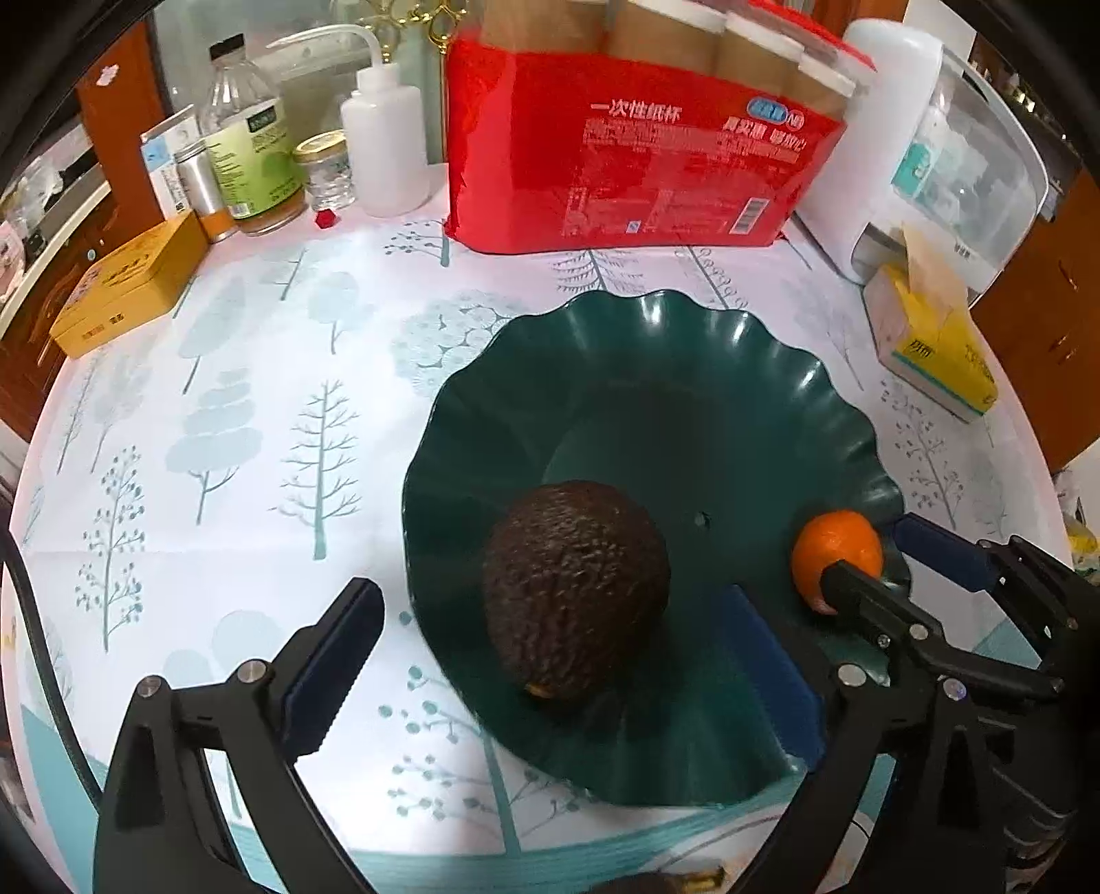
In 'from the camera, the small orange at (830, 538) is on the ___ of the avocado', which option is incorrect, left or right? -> Left
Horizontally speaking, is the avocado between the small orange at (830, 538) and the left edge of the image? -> Yes
